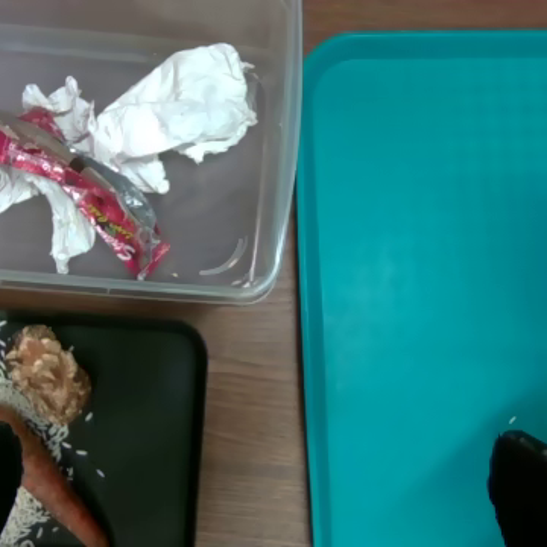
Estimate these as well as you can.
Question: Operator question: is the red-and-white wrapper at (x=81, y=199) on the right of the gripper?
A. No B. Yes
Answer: A

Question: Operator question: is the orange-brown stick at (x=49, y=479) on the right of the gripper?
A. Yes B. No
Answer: B

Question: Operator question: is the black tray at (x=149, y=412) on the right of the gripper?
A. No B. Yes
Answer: A

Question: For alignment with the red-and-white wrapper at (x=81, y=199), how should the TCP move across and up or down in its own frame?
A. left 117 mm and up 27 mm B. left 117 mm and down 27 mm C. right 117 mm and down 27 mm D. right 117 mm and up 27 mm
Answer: B

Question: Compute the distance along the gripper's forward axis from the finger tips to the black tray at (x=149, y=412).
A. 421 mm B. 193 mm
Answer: B

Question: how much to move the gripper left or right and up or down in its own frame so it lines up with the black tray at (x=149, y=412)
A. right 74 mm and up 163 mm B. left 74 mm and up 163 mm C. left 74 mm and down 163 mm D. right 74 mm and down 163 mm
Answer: C

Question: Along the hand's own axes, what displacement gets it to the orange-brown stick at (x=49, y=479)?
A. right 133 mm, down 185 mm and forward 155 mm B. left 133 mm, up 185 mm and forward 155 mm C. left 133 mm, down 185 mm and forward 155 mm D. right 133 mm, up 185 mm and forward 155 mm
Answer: C

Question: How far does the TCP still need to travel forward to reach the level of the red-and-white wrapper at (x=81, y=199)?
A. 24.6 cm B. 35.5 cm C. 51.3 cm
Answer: A

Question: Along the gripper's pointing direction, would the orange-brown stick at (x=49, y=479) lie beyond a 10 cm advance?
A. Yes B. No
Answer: A

